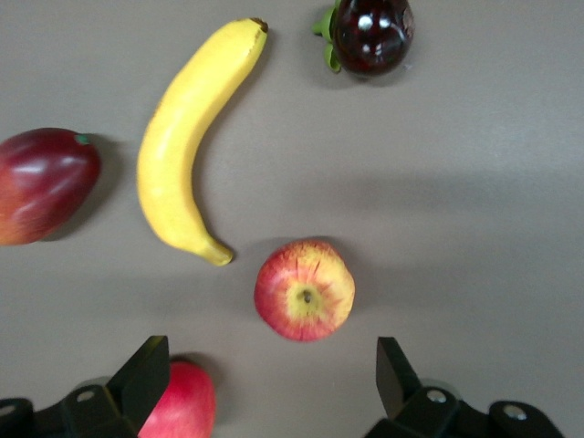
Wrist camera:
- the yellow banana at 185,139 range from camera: 261 mm
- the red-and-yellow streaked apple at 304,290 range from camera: 245 mm
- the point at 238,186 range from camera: 299 mm
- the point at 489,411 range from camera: 99 mm
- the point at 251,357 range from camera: 320 mm
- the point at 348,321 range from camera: 312 mm
